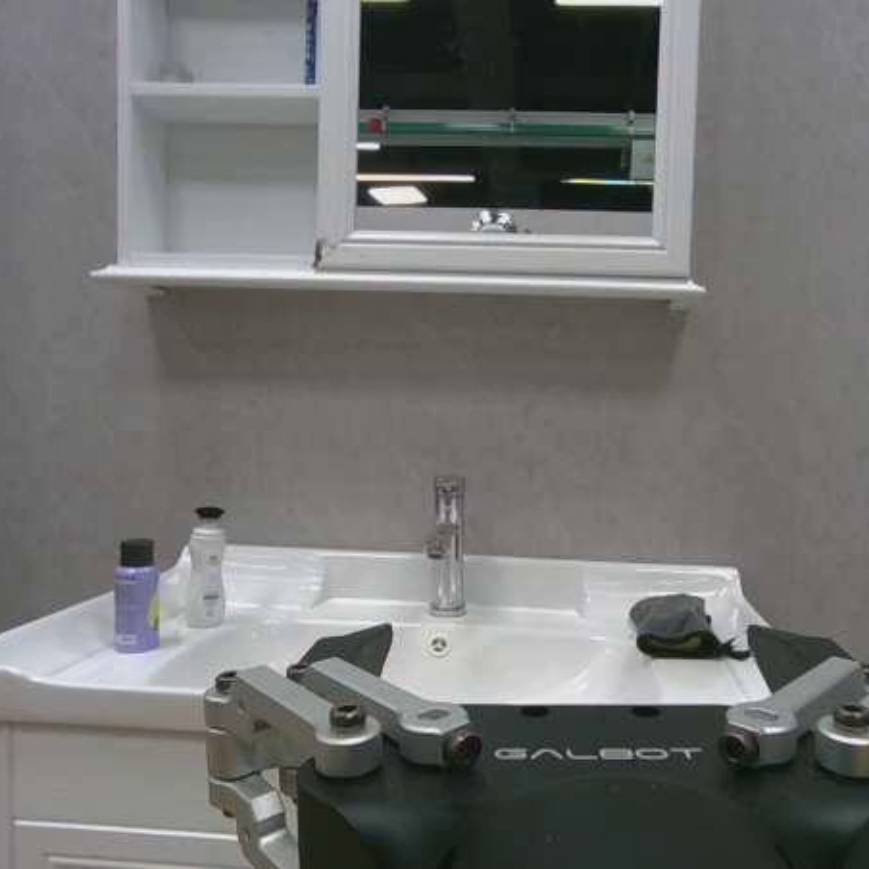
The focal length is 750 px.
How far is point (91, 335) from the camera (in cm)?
110.6
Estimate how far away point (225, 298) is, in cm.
109.0
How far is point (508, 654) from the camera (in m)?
0.970
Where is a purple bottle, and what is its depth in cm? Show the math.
Pixel: (135, 596)
Opposite edges: (136, 539), (136, 652)
Span in pixels = 652 − 539 = 113 px
Real span ≈ 12.7 cm
Distance = focal length × real span ÷ span in pixels = 750 × 12.7 ÷ 113 = 84.3 cm
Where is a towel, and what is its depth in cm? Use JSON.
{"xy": [677, 625], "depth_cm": 88.2}
